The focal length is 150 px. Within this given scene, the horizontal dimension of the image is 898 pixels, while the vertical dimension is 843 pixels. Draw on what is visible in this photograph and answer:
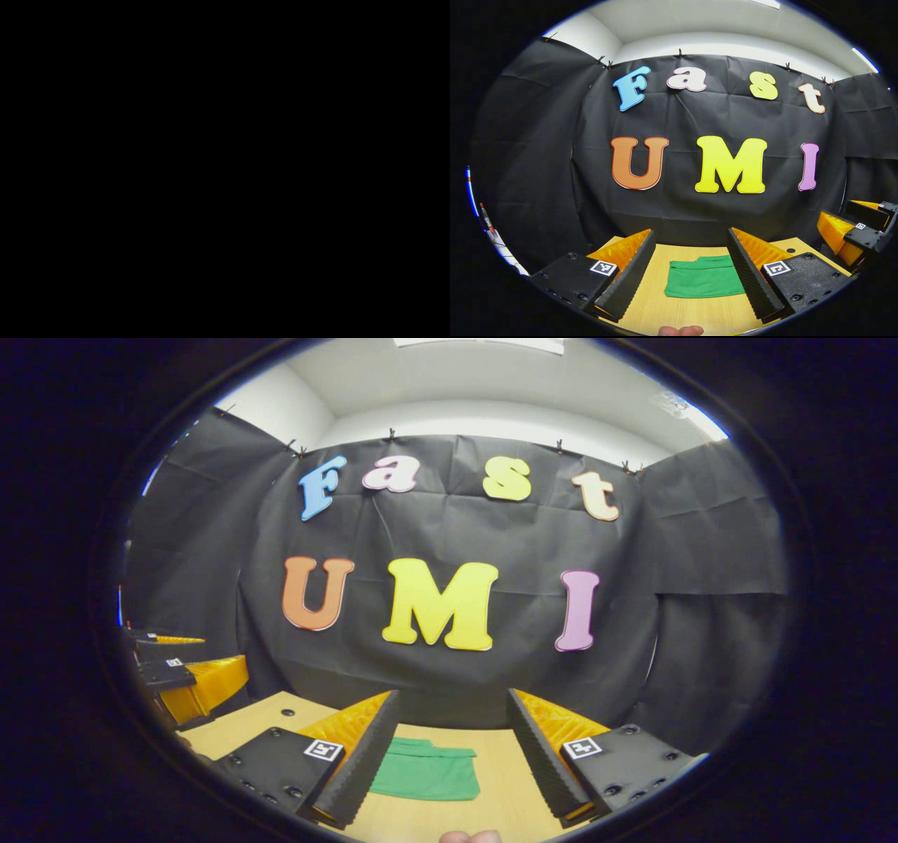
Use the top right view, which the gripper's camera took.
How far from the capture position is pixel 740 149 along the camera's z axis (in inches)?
25.25

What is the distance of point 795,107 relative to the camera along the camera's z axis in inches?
22.42

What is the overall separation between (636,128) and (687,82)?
0.416 metres

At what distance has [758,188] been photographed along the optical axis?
619 mm

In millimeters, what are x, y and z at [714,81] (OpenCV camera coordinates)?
(209, -558, 687)

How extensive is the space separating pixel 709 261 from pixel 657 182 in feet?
1.558

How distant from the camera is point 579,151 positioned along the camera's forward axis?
70.8 centimetres

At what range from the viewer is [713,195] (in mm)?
651

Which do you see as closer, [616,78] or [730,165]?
[730,165]

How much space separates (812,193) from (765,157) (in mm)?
388

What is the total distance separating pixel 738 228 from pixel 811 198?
0.474 m

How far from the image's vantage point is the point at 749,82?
65.2cm

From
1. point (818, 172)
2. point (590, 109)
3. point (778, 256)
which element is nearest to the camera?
point (778, 256)

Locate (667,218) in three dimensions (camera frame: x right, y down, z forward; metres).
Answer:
(-0.038, 0.268, 0.676)

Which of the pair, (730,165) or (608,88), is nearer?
(730,165)

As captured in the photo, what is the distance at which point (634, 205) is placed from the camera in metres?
0.701

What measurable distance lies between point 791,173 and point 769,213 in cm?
25.8

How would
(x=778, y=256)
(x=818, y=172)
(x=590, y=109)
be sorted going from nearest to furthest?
(x=778, y=256)
(x=818, y=172)
(x=590, y=109)

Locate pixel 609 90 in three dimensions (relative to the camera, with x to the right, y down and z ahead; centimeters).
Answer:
(-43.1, -54.6, 76.1)

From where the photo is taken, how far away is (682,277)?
41.7 cm

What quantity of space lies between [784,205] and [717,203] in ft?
1.159

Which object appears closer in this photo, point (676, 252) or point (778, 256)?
point (778, 256)

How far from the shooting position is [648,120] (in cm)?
74.0
